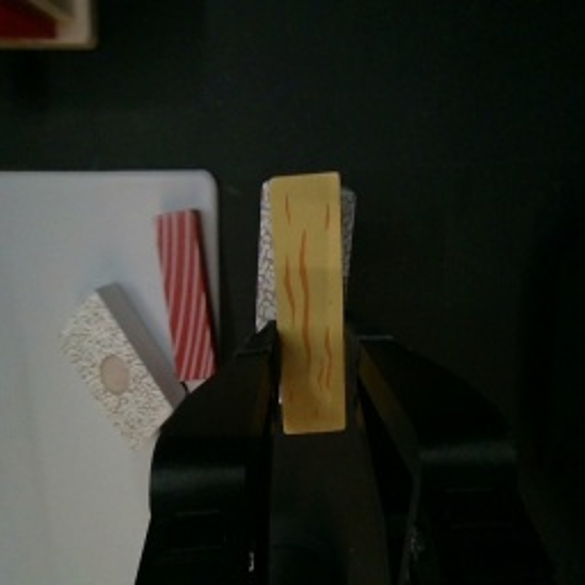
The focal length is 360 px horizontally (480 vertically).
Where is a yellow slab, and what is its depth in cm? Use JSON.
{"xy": [307, 298], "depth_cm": 12.9}
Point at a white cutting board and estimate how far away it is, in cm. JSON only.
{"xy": [74, 497], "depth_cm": 26.1}
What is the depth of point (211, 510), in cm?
7.1
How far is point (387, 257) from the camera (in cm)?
22.3
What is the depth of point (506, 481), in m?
0.072
